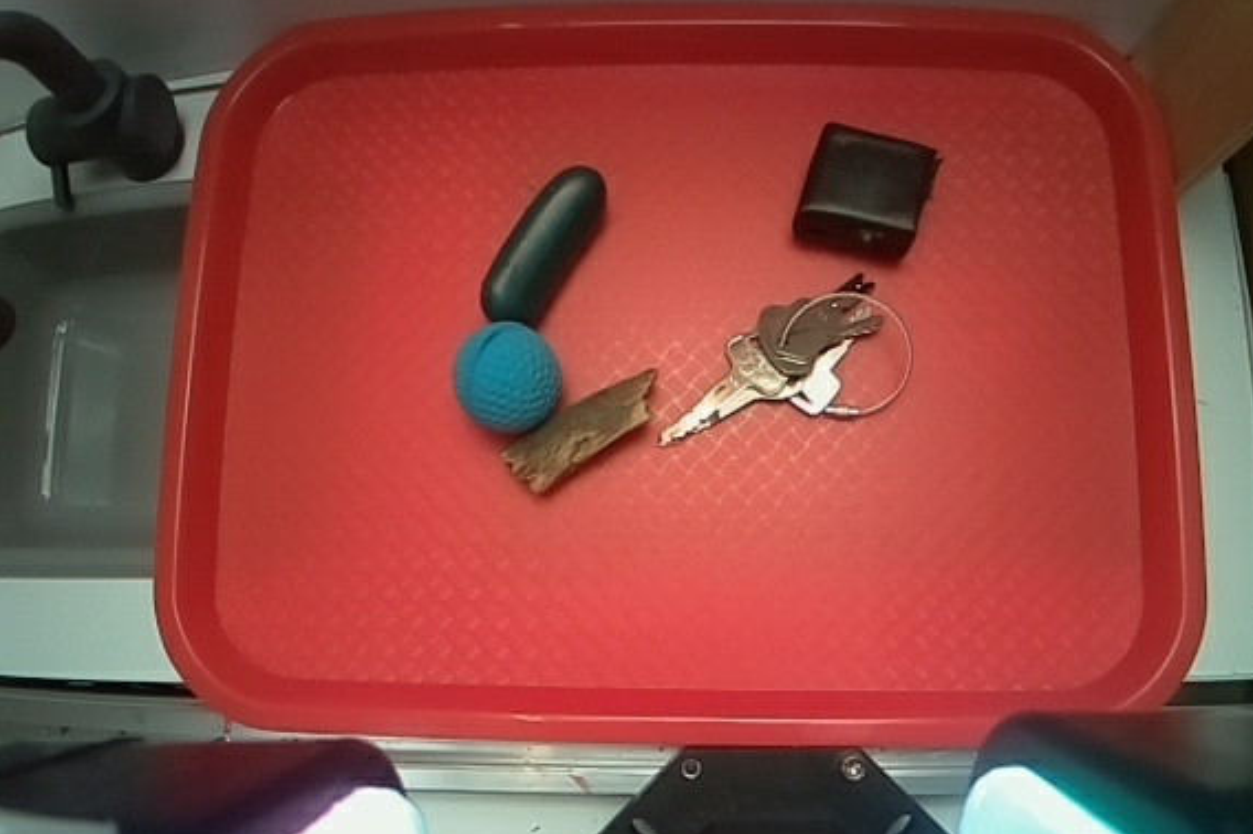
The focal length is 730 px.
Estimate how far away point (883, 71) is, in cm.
30.9
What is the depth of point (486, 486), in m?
0.296
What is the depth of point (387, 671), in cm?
29.1
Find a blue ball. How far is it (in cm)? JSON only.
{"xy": [506, 367], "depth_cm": 26.1}
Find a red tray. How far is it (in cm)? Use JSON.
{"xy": [940, 565], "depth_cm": 28.9}
